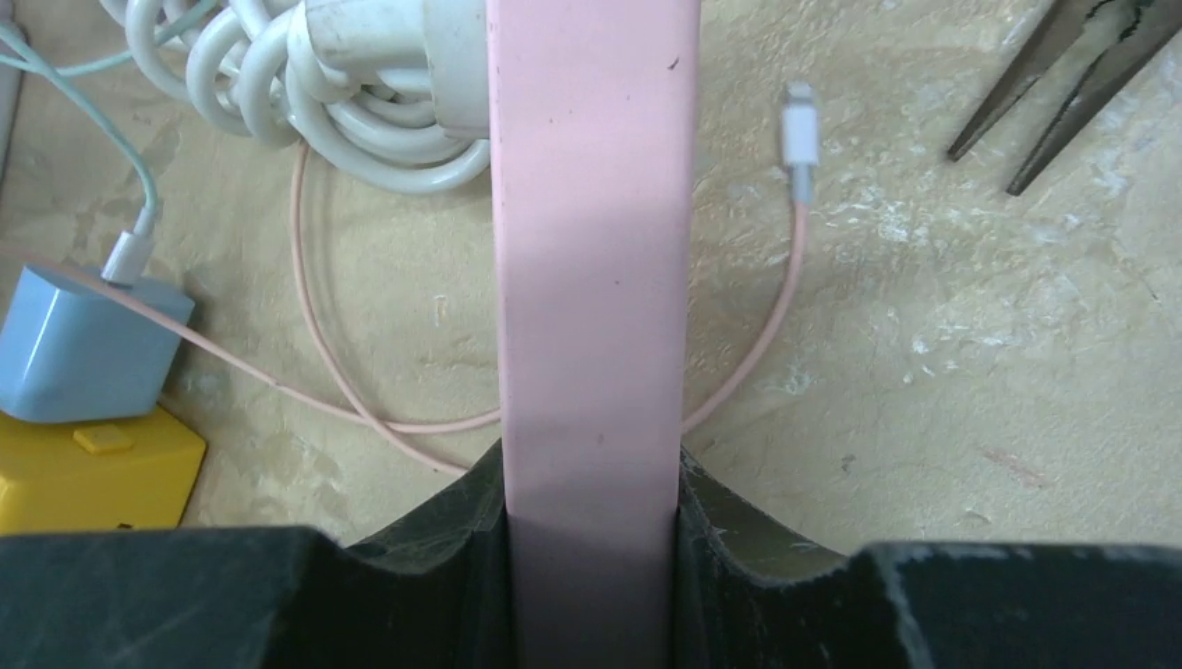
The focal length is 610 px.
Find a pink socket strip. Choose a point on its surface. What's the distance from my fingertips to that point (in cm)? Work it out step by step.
Where the fingertips would meet: pixel (594, 450), depth ≈ 14.8 cm
Pink socket strip: pixel (591, 251), depth ≈ 8.4 cm
Ahead = object depth - fingertip depth = 8.4 - 14.8 = -6.4 cm
Right of the fingertips ≈ 0.0 cm
Down from the fingertips ≈ -3.9 cm
Total distance = √(ahead² + right² + down²) = √((-6.4)² + 0.0² + (-3.9)²) = 7.5 cm
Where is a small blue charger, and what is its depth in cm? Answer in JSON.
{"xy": [84, 349], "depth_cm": 17.9}
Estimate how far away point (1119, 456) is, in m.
0.134
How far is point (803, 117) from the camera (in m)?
0.152
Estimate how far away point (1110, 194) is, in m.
0.134
